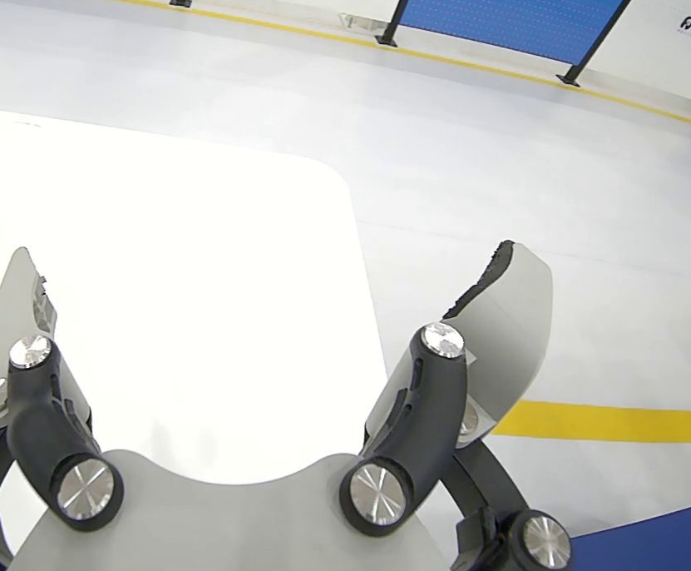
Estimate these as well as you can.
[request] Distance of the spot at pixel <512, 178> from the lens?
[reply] 199.7 centimeters
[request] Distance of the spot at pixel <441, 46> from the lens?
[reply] 271.9 centimeters
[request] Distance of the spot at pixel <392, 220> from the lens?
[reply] 153.3 centimeters
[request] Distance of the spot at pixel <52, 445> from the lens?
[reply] 6.3 centimeters
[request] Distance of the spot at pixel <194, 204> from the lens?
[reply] 35.8 centimeters
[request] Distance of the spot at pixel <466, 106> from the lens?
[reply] 234.7 centimeters
